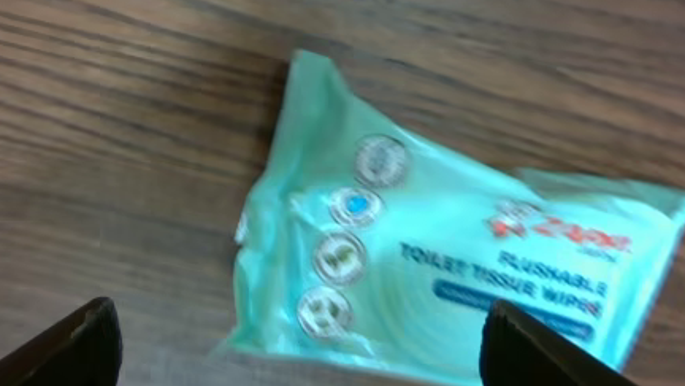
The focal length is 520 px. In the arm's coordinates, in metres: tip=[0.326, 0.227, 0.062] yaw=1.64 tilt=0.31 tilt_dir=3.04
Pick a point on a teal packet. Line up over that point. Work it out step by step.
Teal packet: pixel (392, 235)
Where the gripper would land: (289, 246)
Gap right in the picture: about 0.028 m
Gap up in the picture: about 0.003 m
Picture right, in the arm's axes = (cos(yaw), sin(yaw)) = (cos(1.64), sin(1.64)) = (-0.069, 0.998)
Picture up, in the arm's axes = (-sin(yaw), cos(yaw)) = (-0.998, -0.069)
Move = gap right * picture right + gap up * picture up = 0.028 * (-0.069, 0.998) + 0.003 * (-0.998, -0.069) = (-0.005, 0.028) m
New position = tip + move = (0.326, 0.227) + (-0.005, 0.028) = (0.321, 0.255) m
Length of the move = sqrt((-0.005)^2 + 0.028^2) = 0.028 m
Already lined up (within 0.02 m)? 0.028 >= 0.02, so no
